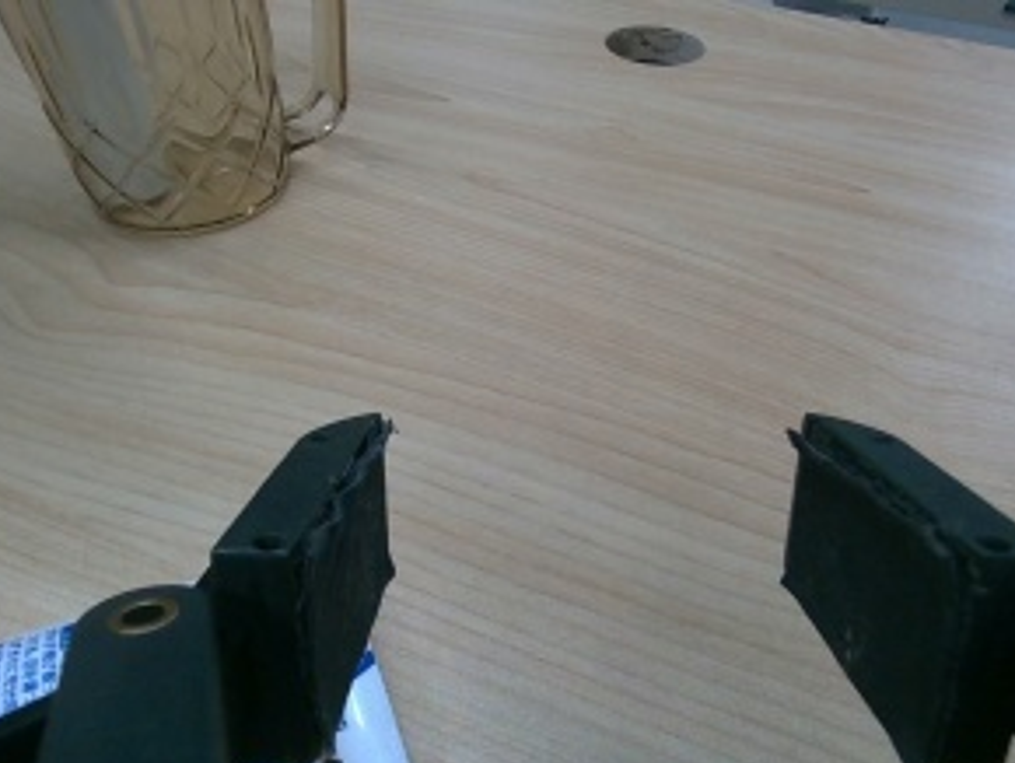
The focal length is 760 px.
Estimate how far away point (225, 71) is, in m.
0.235
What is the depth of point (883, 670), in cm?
8.3
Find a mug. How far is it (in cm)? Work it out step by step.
Position in the image: (183, 131)
Opposite edges: (50, 117), (337, 117)
Apparent size = 337 − 50 = 287 px
Physical size ≈ 9.6 cm
Distance from the camera = focal length × physical size / apparent size = 760 × 9.6 / 287 = 25.4 cm
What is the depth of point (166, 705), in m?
0.056
